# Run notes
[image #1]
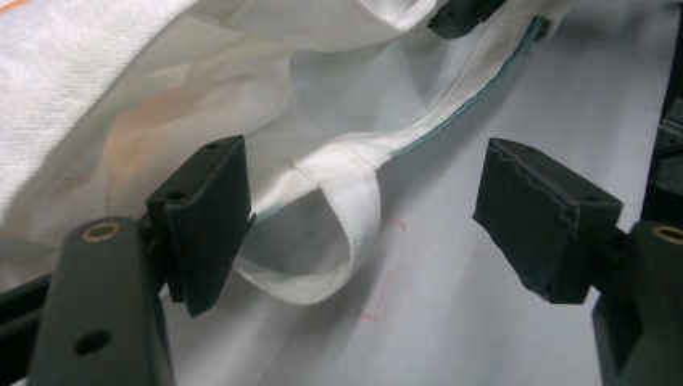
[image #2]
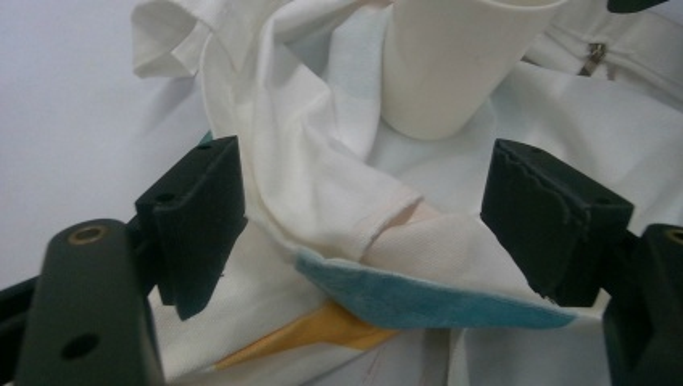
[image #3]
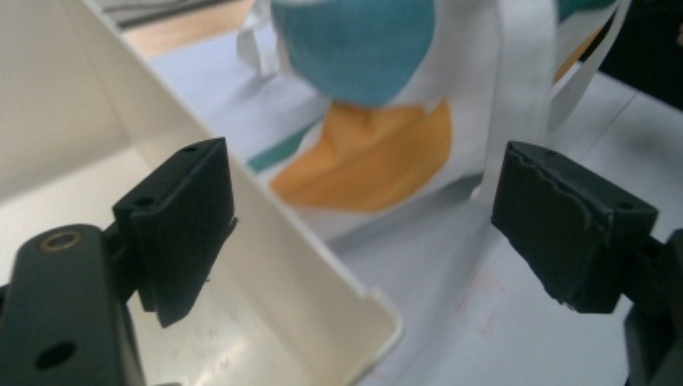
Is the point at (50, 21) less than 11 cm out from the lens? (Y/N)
N
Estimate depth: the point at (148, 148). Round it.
around 26 cm
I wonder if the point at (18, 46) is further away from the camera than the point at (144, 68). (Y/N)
Y
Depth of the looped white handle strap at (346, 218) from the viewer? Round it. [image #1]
around 12 cm
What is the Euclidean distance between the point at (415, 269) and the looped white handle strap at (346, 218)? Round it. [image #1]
around 5 cm
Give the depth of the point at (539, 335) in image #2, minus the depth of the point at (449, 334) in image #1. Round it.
4 cm
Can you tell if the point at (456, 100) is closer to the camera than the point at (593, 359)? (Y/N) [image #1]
N
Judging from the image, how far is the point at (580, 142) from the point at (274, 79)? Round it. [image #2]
around 18 cm
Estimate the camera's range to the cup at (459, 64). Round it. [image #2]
around 16 cm
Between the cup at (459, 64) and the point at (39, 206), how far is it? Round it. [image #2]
around 23 cm
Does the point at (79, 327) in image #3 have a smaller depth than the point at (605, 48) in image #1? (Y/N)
Y
